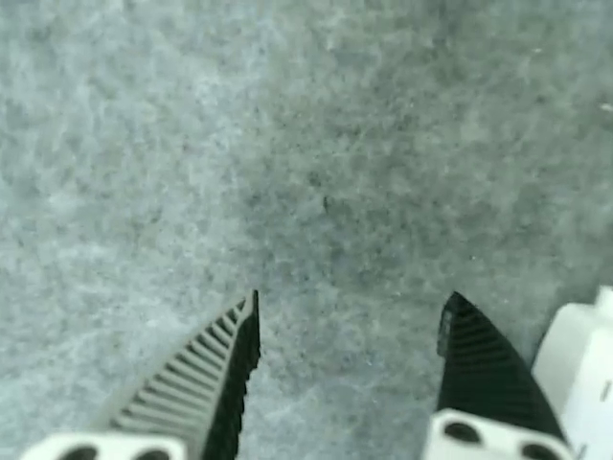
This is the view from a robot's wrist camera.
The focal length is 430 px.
how far away is the white block at (579, 374) from the camera in this shot
Options: 6.4 centimeters | 12.4 centimeters | 3.4 centimeters
12.4 centimeters
I need to know if the spot at pixel (591, 267) is closer than 30 centimeters to the camera.
Options: No | Yes
Yes
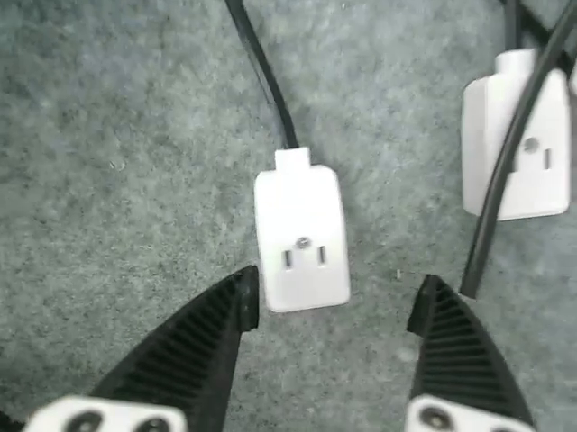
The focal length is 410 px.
how far away is the outlet socket at (303, 238) from the camera in this shot
Options: 1.5 centimeters | 12.9 centimeters | 6.3 centimeters | 3.1 centimeters
12.9 centimeters
I need to know if the spot at pixel (543, 367) is closer than 11 centimeters to the camera.
Options: Yes | No
No
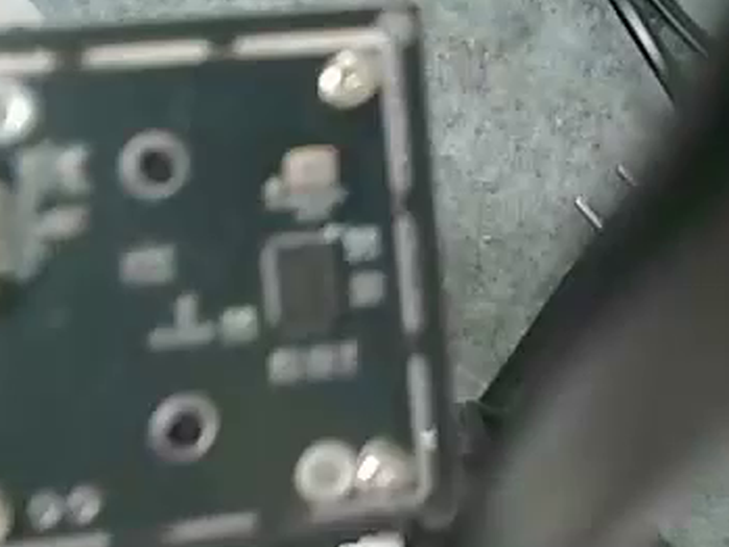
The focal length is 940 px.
how far away is the spot at pixel (237, 28) from the camera in this shot
Options: 24.4 centimeters | 12.9 centimeters | 46.2 centimeters | 6.8 centimeters
6.8 centimeters
I need to know if the spot at pixel (232, 527) is closer than 10 centimeters to the camera.
Options: No | Yes
Yes
